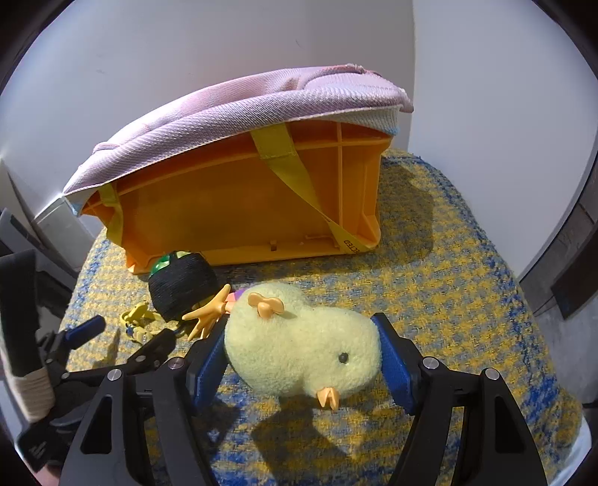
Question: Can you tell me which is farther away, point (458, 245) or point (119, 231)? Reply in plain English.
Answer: Point (458, 245) lies farther out.

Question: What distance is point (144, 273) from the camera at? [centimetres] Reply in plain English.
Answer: Depth: 22 cm.

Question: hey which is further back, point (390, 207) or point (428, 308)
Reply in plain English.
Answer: Point (390, 207) is farther.

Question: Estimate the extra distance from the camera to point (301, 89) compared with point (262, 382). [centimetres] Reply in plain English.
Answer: Just about 9 cm.

